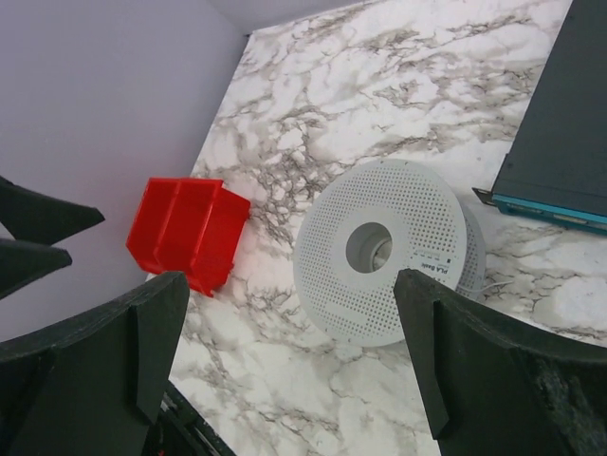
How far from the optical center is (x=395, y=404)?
387mm

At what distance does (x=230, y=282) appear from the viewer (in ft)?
2.00

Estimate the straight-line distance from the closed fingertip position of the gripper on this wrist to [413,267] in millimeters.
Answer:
228

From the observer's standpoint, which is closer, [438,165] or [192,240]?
[438,165]

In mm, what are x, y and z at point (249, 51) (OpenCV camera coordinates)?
(-122, -387, 805)

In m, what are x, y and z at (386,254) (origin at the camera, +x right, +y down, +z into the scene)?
(0.092, 0.027, 0.425)

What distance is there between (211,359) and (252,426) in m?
0.13

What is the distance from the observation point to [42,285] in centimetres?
68.8

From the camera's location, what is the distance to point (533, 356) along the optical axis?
0.06 m

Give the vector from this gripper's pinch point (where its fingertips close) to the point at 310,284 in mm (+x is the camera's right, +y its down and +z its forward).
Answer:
(11, 41, 269)

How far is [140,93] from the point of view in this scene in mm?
739

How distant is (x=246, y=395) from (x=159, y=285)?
44.8cm

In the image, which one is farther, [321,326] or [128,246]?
[128,246]

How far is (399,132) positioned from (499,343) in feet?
1.48

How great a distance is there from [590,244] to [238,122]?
61.5 centimetres

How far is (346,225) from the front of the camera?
16.23 inches

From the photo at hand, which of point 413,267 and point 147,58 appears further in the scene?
point 147,58

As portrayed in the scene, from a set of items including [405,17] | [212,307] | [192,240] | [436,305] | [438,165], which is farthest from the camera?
[192,240]

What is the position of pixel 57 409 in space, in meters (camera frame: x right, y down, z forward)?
(-0.049, 0.035, 0.072)

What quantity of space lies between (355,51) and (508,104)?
27.7 centimetres

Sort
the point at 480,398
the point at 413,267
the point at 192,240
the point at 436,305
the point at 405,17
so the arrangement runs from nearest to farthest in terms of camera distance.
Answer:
the point at 480,398 < the point at 436,305 < the point at 413,267 < the point at 405,17 < the point at 192,240

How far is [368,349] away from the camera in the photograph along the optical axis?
42.5cm

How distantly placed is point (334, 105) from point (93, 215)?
38.7cm

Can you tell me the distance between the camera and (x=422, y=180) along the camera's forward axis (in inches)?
14.61

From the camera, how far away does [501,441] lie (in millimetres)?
74

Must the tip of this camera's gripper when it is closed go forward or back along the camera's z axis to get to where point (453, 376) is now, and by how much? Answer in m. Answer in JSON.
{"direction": "back", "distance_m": 0.054}

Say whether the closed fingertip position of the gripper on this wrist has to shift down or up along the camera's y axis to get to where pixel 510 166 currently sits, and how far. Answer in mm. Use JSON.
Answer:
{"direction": "up", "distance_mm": 78}
